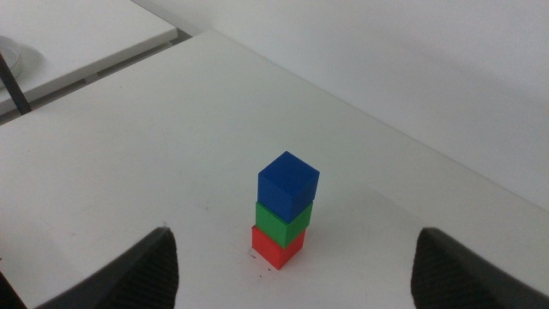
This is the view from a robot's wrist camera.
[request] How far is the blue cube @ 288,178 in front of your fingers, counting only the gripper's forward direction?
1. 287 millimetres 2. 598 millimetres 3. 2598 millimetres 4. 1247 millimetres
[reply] 1
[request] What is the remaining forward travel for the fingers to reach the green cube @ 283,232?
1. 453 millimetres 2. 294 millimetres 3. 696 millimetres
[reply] 2
